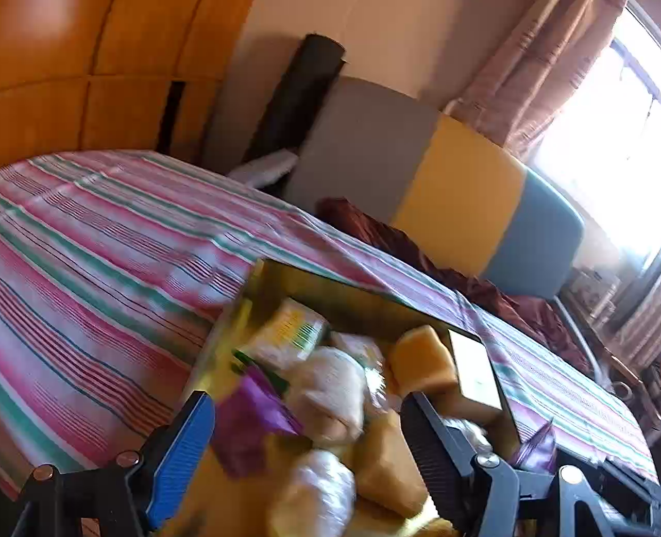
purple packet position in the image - (252, 413)
